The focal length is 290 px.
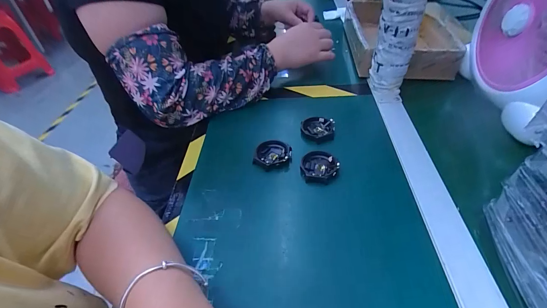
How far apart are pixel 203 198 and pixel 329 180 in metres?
0.162

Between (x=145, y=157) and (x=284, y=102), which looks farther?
(x=145, y=157)

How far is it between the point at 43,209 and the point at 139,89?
0.244 m

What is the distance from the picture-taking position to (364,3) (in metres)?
0.688

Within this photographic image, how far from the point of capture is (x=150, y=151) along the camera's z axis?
622 millimetres

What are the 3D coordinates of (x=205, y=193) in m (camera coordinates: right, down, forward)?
(-0.088, 0.051, 0.370)

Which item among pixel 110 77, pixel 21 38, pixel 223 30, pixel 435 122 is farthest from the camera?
pixel 21 38

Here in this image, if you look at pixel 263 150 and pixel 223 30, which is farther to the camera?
pixel 223 30

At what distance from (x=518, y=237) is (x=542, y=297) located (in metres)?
0.050

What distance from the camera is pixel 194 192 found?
37.2 centimetres

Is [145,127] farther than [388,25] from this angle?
Yes

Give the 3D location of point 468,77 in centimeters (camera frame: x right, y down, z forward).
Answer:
(35.6, -13.9, 52.4)

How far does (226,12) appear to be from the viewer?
684 millimetres

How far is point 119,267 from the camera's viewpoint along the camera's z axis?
262 millimetres

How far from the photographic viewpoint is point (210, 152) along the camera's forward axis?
1.429 feet

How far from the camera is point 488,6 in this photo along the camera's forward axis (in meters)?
0.468

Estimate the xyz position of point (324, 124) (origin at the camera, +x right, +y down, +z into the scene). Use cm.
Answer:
(7.9, -4.6, 44.4)

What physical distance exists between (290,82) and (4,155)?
18.41 inches

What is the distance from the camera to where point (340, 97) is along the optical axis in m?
0.510

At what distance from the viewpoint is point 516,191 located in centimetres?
26.8

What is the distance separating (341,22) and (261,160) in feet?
1.864

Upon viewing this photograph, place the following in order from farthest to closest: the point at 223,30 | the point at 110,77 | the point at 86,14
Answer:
1. the point at 223,30
2. the point at 110,77
3. the point at 86,14

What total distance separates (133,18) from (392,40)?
0.368 m
